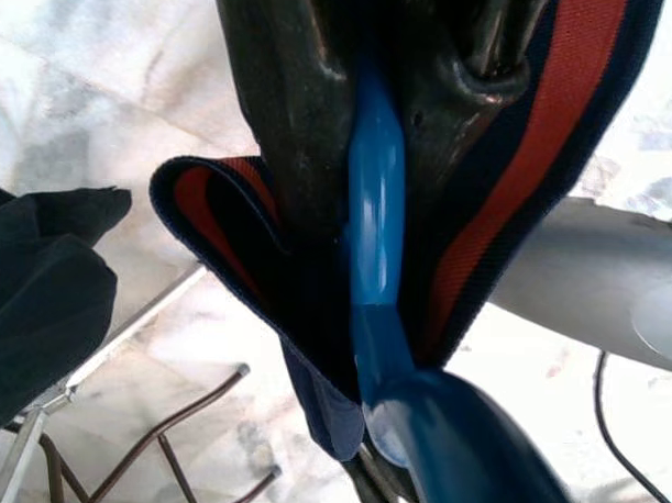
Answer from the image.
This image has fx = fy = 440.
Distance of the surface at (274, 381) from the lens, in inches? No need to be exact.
42 inches

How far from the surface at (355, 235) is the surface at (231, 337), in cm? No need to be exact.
98 centimetres

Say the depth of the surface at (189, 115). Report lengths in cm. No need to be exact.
78 centimetres

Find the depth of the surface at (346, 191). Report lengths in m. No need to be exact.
0.07 metres

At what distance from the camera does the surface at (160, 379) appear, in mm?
1037 millimetres

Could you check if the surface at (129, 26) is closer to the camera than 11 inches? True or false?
False

